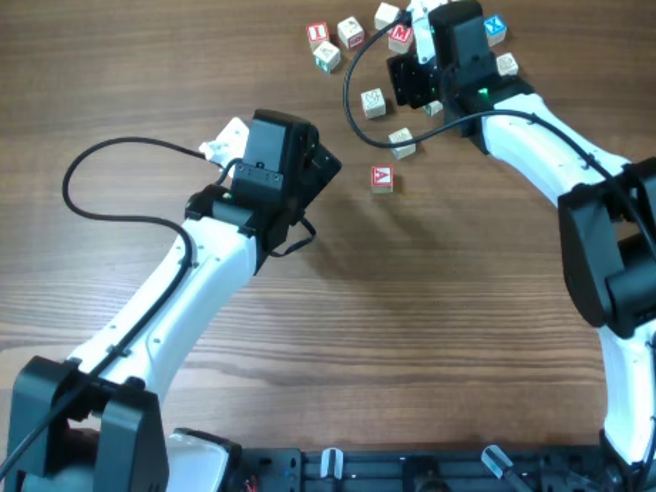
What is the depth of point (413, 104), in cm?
85.7
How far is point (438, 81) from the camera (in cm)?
80.5
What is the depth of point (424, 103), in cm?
86.2
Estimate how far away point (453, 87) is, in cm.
76.1
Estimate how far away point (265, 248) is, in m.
0.61
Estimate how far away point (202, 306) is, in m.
0.51
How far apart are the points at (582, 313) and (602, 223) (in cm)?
10.0
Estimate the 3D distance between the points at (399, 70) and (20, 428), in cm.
60.3
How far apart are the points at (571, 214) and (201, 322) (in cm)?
30.7
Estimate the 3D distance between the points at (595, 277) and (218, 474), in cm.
42.5
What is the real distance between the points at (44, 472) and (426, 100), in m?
0.61
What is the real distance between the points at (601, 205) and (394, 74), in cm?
41.5
